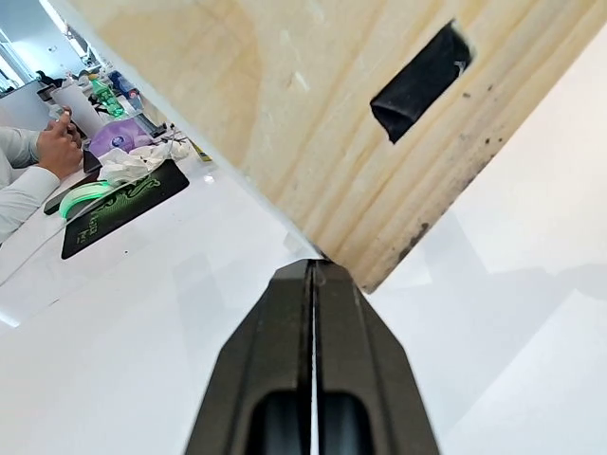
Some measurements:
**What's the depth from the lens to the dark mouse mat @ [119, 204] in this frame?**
~55.1 cm

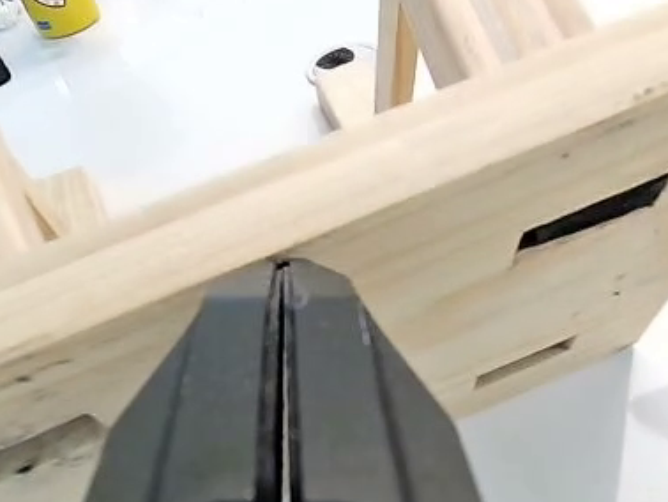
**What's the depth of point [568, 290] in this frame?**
~15.6 cm

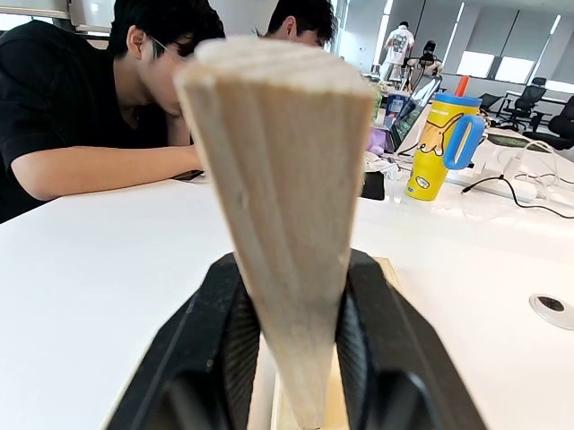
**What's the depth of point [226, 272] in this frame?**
~6.9 cm

